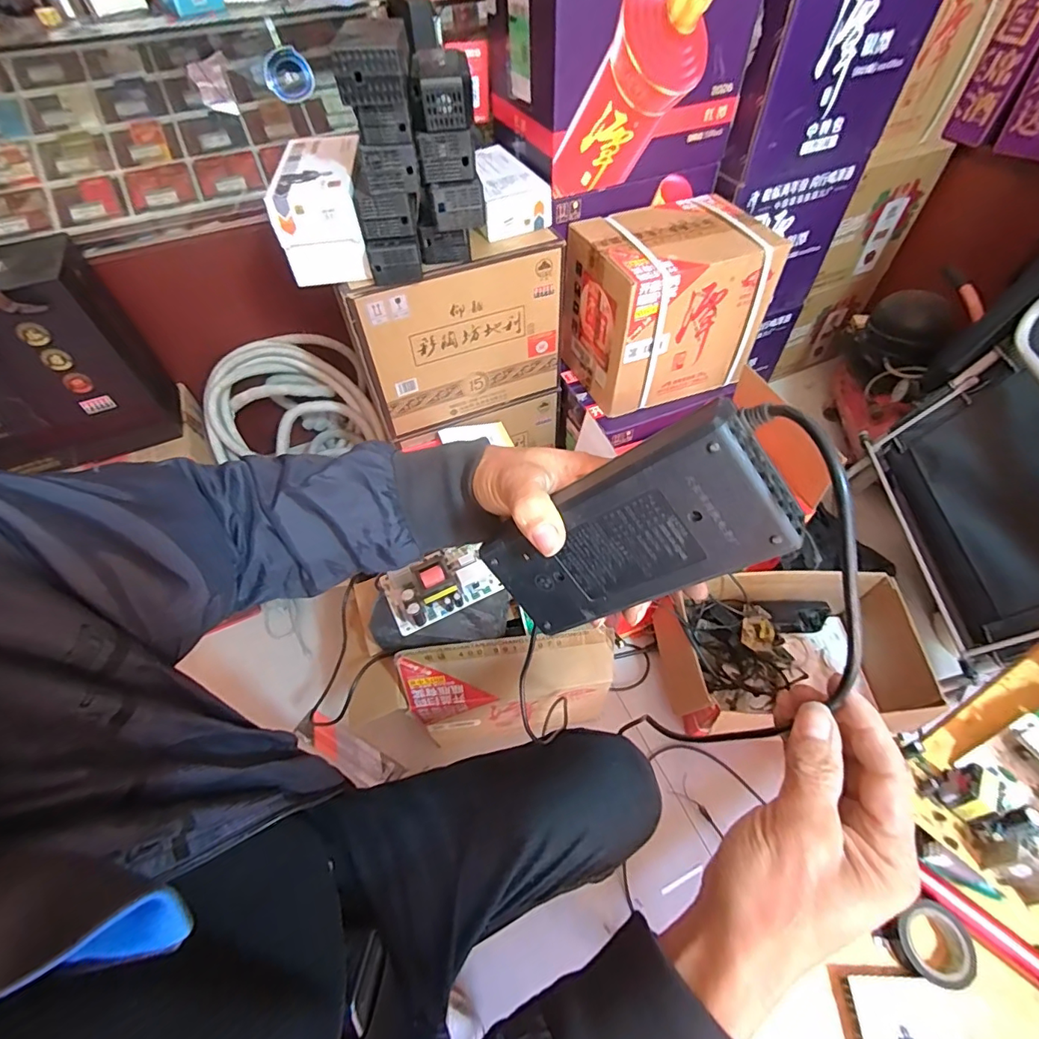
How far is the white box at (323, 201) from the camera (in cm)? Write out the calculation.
Opposite edges: (308, 137), (322, 285)
Actual size ≈ 24.1 cm
Apparent size = √((322 − 308)² + (285 − 137)²) = 149 px
Focal length ≈ 500 px
Distance from the camera = focal length × actual size / apparent size = 500 × 24.1 / 149 = 80.9 cm
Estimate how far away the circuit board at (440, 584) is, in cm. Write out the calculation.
Opposite edges: (389, 609), (485, 563)
Actual size ≈ 15.8 cm
Apparent size = √((485 − 389)² + (609 − 563)²) = 106 px
Distance from the camera = focal length × actual size / apparent size = 500 × 15.8 / 106 = 74.5 cm
